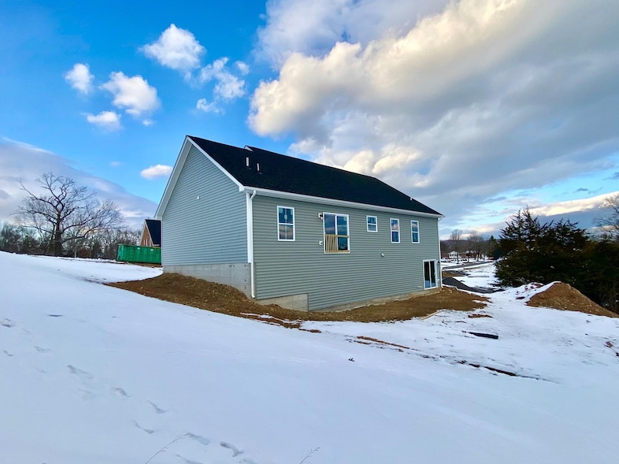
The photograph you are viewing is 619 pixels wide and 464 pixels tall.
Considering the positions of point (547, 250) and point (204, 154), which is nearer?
point (204, 154)

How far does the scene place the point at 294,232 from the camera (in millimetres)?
12693

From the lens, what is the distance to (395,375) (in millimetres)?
4582

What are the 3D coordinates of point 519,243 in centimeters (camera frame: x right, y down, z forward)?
(1435, 76, 2177)

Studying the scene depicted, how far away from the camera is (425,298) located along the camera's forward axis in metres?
16.5

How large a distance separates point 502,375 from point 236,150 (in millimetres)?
12867

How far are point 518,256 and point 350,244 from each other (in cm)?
1396

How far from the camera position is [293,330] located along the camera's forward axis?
772 centimetres

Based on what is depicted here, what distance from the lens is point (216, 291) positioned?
1184cm

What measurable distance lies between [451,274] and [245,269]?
115ft

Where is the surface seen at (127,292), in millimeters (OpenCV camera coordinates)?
(-5084, 1726, 9913)

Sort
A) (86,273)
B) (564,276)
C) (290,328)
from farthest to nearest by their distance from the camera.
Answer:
1. (564,276)
2. (86,273)
3. (290,328)

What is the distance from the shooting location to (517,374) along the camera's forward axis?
18.3 feet

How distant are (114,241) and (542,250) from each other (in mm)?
48842

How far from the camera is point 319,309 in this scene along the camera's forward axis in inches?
522

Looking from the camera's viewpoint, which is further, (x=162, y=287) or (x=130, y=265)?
(x=130, y=265)

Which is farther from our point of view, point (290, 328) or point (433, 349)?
point (290, 328)

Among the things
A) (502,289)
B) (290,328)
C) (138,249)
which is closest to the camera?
(290,328)

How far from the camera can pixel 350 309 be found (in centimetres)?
1411

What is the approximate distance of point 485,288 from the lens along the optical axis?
26.2 m

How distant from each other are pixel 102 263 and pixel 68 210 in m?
18.6

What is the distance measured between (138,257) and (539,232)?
31.4 meters

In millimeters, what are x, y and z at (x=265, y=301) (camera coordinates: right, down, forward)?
(-1468, 2383, 11590)
